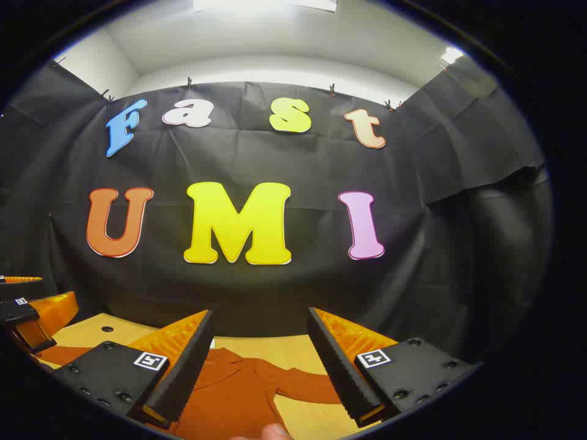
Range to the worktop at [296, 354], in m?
0.500 m
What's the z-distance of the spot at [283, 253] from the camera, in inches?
24.9 in
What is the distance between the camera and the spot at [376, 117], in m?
0.932 m
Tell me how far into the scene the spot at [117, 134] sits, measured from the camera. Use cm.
54.1 cm
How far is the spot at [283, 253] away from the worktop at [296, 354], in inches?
15.8 in
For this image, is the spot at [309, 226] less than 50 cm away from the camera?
No
